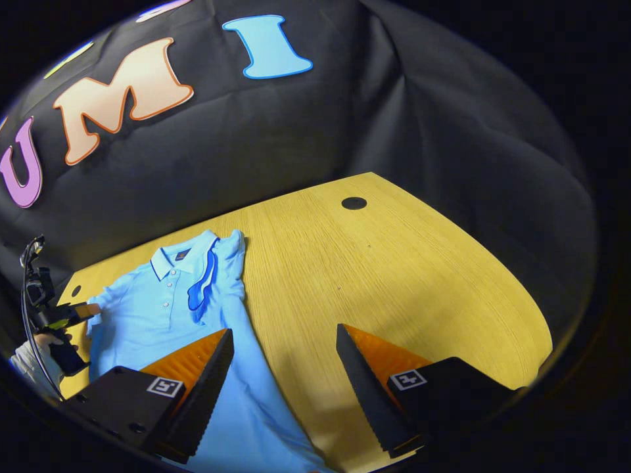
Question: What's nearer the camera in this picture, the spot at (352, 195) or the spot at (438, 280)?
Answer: The spot at (438, 280)

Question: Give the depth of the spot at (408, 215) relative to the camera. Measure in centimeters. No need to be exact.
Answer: 39 centimetres

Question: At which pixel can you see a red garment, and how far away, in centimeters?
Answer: Red garment not found

